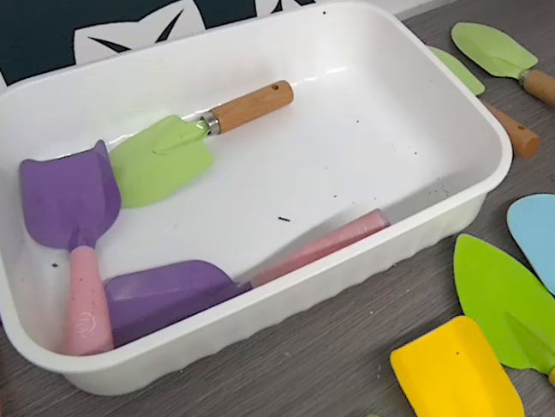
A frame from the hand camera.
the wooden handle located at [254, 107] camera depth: 520 millimeters
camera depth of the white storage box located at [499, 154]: 408 millimeters
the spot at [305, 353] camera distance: 396 millimeters
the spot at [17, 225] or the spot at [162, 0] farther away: The spot at [162, 0]
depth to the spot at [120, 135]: 508 millimeters
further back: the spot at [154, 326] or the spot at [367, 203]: The spot at [367, 203]
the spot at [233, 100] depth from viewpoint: 523 millimeters
